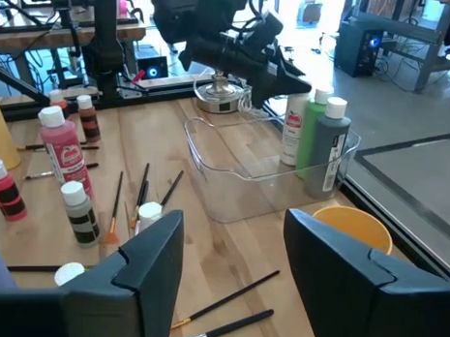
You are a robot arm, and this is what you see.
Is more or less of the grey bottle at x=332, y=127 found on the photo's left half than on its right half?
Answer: less
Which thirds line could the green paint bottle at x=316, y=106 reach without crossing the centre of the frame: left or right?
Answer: right
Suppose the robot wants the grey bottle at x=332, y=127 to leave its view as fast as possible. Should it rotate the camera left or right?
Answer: left
